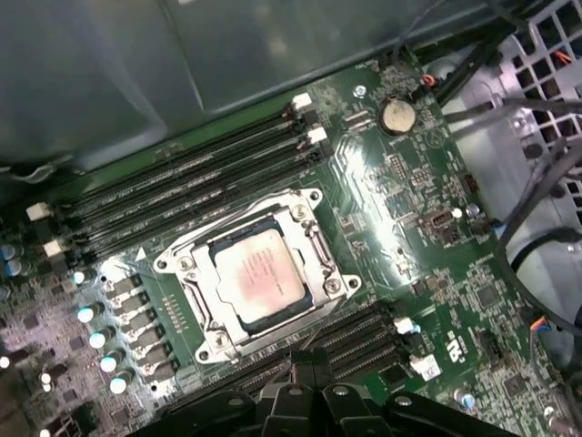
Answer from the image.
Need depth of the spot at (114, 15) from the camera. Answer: approximately 10.0 centimetres
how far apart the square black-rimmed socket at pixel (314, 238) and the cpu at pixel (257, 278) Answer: approximately 3.8 centimetres
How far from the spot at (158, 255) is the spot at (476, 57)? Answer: approximately 23.5 centimetres
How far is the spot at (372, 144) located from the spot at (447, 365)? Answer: approximately 14.2 centimetres
